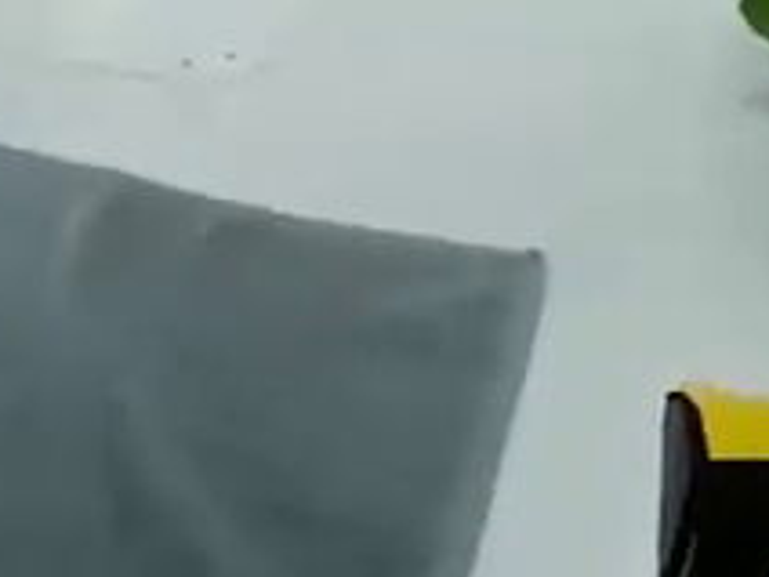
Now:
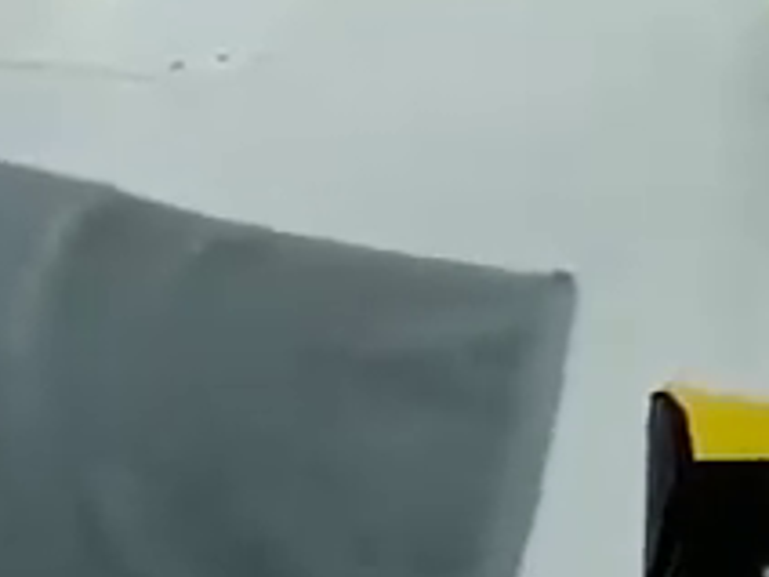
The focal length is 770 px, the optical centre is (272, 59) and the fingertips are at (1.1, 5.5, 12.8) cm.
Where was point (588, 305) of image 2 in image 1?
[557, 279]
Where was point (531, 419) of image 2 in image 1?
[506, 376]
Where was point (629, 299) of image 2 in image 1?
[597, 276]
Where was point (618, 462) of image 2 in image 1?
[583, 416]
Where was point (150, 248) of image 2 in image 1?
[162, 228]
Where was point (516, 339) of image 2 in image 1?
[492, 305]
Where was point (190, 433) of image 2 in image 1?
[203, 388]
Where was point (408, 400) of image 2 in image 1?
[396, 358]
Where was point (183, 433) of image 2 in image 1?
[197, 388]
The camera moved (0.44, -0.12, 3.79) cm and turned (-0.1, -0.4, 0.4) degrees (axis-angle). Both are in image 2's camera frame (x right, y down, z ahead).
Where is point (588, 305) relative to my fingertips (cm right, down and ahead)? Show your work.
Same point in image 1: (557, 279)
Lens distortion: too large to triangulate
Depth by eye ≈ 27.3 cm
Right of the camera ≈ 12.4 cm
Down from the camera ≈ 9.7 cm
From the fingertips = (right, down, depth) - fingertips = (12.4, 9.7, 27.3) - (1.1, 5.5, 12.8) = (11.3, 4.2, 14.5) cm
Between the fingers? no
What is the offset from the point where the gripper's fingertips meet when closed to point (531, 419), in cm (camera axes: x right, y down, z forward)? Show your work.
Same point in image 1: (506, 376)
Lens distortion: too large to triangulate
Depth by eye ≈ 22.8 cm
Right of the camera ≈ 8.7 cm
Down from the camera ≈ 12.1 cm
From the fingertips = (right, down, depth) - fingertips = (8.7, 12.1, 22.8) - (1.1, 5.5, 12.8) = (7.6, 6.6, 10.0) cm
Between the fingers? no
